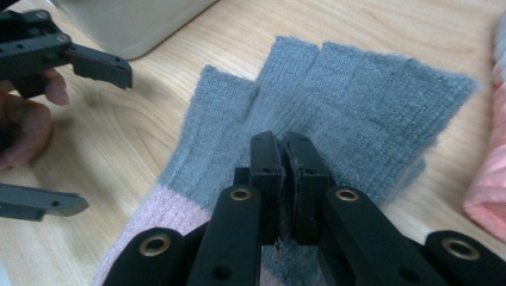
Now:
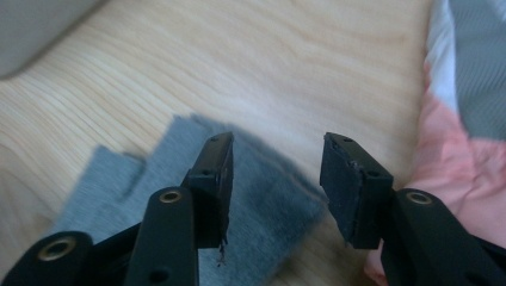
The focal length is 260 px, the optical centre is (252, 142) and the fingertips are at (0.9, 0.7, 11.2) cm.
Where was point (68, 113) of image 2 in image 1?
[188, 89]
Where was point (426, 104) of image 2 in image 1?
[498, 98]
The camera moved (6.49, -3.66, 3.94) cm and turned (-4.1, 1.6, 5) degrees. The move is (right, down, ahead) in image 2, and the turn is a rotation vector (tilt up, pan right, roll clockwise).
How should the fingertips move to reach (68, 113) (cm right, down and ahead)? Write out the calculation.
In image 1: (188, 89)
Lens distortion: small
With the camera's turn undone = (188, 89) rotated by (4.1, -1.6, -5) degrees = (174, 75)
Shift in x = 174 − 68 = 106 px
Pixels from centre = 174 − 252 = -78 px
Depth = (focal length × move right − pixels from centre × move ahead) ÷ shift = (260 × 6.49 − (-78) × 3.94) ÷ 106 = (1687.4 − (-307.32)) ÷ 106 = 1994.72 ÷ 106 = 18.8 cm
Right of the camera = (x − centre x) × depth ÷ focal length = (68 − 252) × 18.8 ÷ 260 = -13.3 cm
Down from the camera = (y − centre y) × depth ÷ focal length = (113 − 142) × 18.8 ÷ 260 = -2.1 cm
Offset = (right, down, depth) − fingertips = (-13.3, -2.1, 18.8) − (0.9, 0.7, 11.2) = (-14.2, -2.8, 7.6) cm
Between the fingers? no
